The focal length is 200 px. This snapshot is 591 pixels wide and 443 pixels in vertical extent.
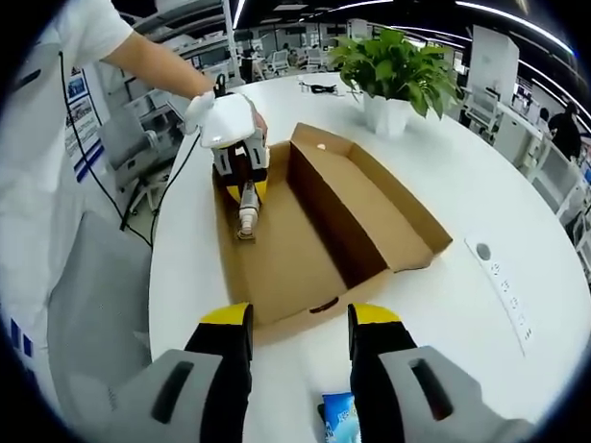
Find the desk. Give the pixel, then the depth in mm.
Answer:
(453, 307), 214 mm

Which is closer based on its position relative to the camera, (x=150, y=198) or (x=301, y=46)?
(x=150, y=198)

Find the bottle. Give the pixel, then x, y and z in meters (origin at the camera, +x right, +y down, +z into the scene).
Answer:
[248, 218], at (-0.074, -0.004, 0.311)

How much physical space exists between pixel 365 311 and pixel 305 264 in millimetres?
201

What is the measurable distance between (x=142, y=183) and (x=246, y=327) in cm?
227.1

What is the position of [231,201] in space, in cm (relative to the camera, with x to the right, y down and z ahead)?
(-12.2, -3.8, 36.9)

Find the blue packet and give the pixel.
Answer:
(339, 421)

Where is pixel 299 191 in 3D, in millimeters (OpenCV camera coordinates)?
(7, -57, 385)

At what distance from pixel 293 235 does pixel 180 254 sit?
21.4 cm

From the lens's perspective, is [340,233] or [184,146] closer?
[340,233]

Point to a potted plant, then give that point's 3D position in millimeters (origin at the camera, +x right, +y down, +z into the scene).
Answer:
(394, 72), at (234, -353, 340)

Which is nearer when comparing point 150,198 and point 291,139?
point 291,139

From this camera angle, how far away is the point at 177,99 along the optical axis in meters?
0.819

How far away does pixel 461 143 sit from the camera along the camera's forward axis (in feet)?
1.661

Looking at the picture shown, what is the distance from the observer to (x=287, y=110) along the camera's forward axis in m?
0.725

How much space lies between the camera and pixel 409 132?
0.550 meters

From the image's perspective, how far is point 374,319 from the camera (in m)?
0.084

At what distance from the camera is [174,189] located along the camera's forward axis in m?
0.460

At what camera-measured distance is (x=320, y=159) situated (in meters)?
0.354

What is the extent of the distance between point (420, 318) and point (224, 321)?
0.853 ft

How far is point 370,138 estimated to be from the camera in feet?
1.719

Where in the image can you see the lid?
(385,206)
